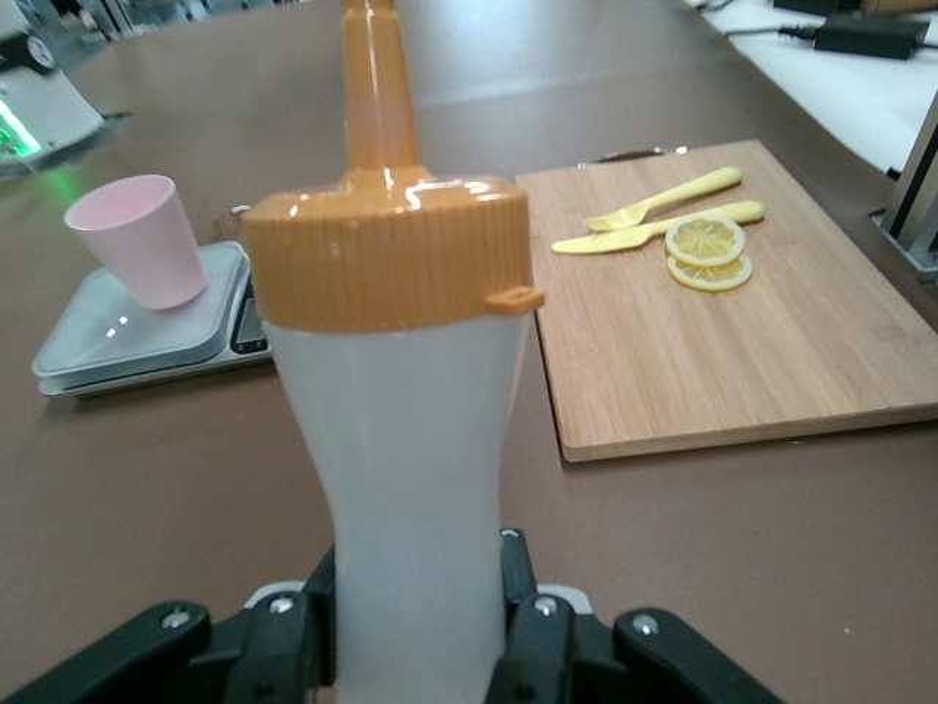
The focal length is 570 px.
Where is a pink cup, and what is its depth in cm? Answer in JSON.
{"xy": [132, 220], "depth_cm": 38.4}
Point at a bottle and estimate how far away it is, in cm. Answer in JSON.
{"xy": [396, 292], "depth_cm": 8.4}
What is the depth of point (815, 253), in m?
0.413
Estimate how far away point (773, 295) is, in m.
0.388
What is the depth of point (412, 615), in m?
0.106
